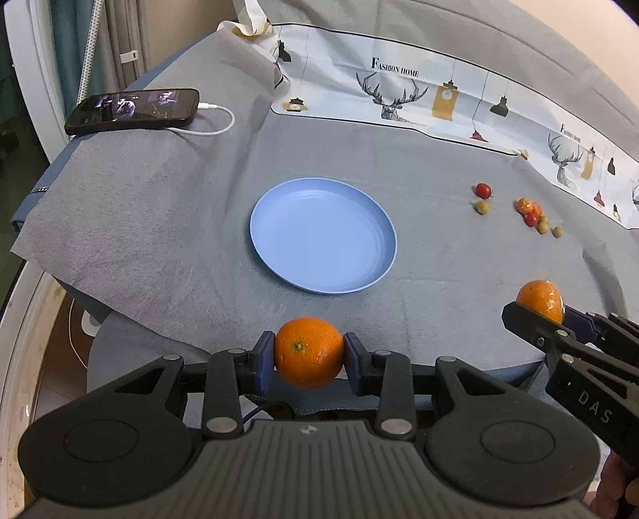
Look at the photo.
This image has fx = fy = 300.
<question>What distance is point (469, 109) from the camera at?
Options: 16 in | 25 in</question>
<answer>25 in</answer>
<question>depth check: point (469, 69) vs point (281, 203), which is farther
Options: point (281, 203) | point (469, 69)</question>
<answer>point (469, 69)</answer>
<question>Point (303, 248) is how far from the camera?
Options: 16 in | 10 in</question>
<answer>16 in</answer>
